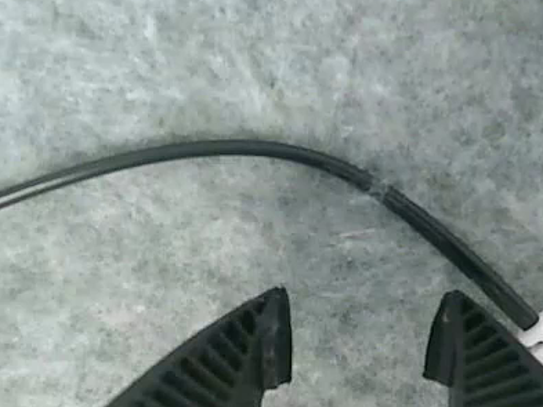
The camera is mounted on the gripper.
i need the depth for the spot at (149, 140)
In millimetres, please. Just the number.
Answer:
132
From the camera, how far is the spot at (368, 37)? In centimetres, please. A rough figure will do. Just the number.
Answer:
13
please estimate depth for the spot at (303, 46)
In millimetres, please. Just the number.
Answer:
128
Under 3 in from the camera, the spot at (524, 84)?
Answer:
Nope.
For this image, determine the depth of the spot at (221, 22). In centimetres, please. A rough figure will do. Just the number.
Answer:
13
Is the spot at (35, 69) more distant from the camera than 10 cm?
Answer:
Yep.
